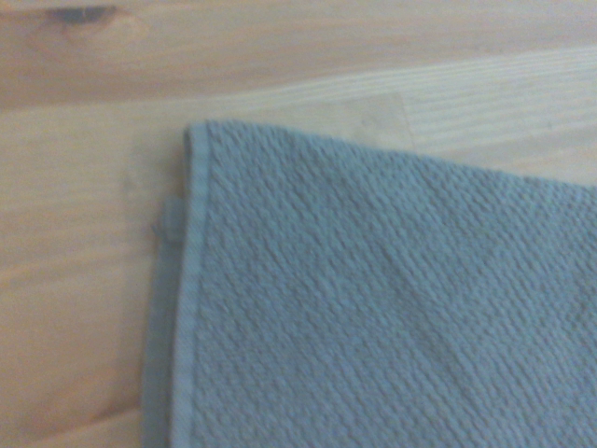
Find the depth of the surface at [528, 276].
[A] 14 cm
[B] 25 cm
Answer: [B] 25 cm
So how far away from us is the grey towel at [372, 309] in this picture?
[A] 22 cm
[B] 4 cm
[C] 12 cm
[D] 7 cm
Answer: [A] 22 cm
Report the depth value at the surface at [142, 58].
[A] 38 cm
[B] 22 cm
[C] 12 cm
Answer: [B] 22 cm
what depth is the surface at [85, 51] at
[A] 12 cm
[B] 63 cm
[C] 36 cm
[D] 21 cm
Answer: [D] 21 cm
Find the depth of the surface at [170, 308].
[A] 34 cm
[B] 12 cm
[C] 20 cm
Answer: [C] 20 cm
